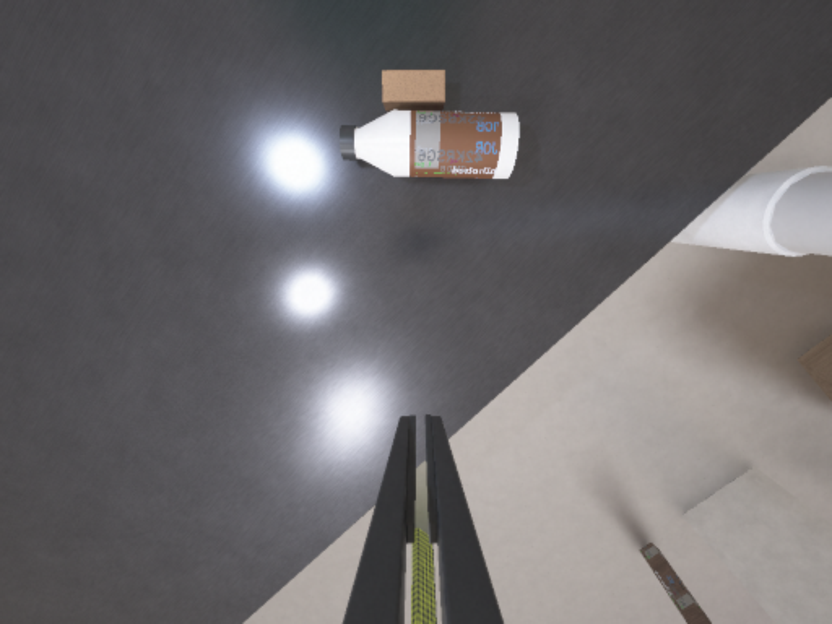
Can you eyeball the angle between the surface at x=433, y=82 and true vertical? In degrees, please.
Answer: 90
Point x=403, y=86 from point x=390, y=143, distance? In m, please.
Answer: 0.06
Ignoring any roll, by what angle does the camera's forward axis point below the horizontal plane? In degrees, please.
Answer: 73
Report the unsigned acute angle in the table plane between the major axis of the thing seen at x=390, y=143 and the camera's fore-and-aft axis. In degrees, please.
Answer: 89
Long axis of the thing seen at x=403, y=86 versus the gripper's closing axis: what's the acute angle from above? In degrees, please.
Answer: 0
